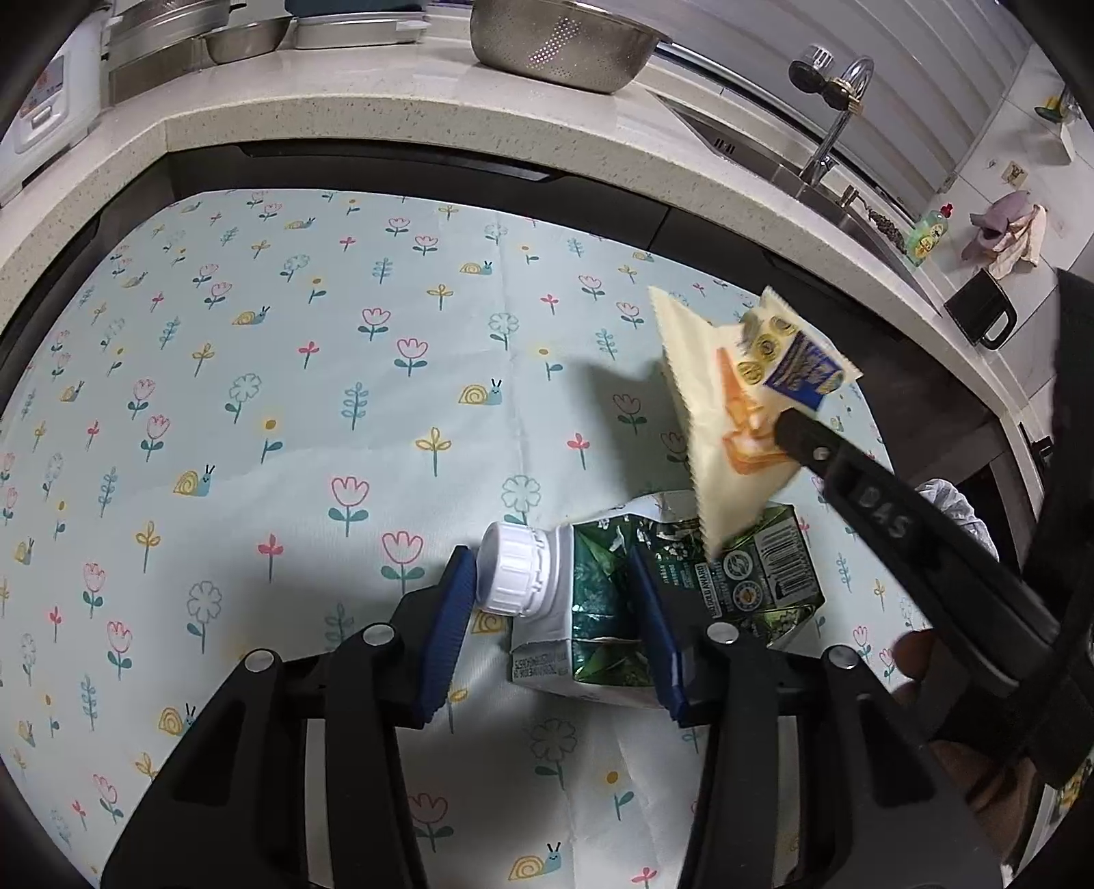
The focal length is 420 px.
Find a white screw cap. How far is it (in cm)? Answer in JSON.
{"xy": [514, 554], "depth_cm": 11.2}
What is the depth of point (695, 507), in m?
0.155
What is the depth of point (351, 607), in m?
0.126
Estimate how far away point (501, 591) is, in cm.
11.0
